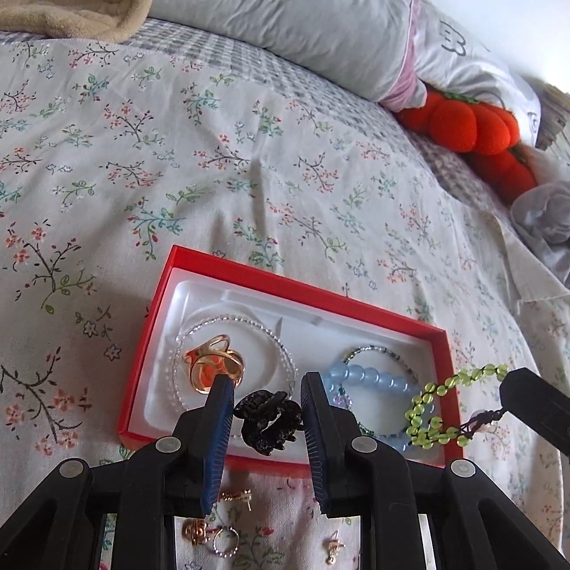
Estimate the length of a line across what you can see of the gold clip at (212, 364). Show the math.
Actual span ≈ 2.6 cm
Opposite edges: (188, 373), (241, 355)
Span in pixels = √((241 - 188)² + (373 - 355)²) = 56 px
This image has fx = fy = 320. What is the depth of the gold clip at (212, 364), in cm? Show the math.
Depth = focal length · actual span / span in pixels = 320 · 2.6 / 56 = 14.9 cm
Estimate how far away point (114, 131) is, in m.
0.280
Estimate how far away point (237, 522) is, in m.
0.144
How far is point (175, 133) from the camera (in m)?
0.308
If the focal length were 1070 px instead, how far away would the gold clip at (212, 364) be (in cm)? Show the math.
Depth = focal length · actual span / span in pixels = 1070 · 2.6 / 56 = 49.7 cm
